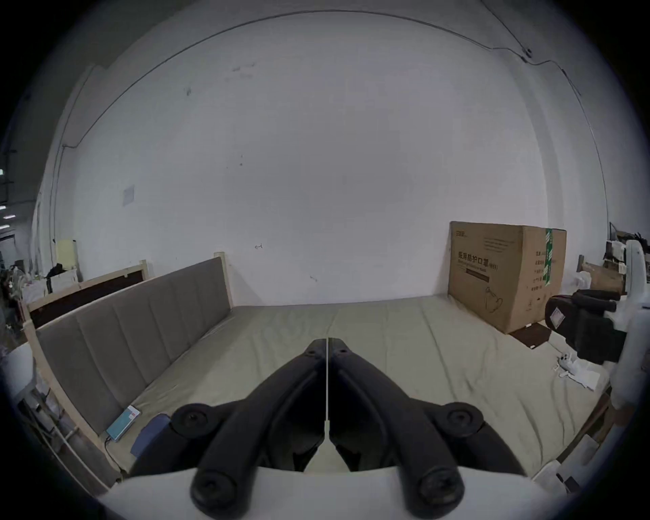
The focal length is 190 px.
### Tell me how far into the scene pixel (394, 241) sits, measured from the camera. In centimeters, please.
112.5 centimeters.

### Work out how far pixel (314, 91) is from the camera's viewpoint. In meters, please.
0.937 meters.

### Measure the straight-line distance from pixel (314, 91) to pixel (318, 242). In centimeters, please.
101.9 centimeters.

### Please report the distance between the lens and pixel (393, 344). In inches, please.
28.0 inches.

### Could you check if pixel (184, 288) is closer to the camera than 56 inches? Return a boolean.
True

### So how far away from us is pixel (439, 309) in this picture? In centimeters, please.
94.6 centimeters.

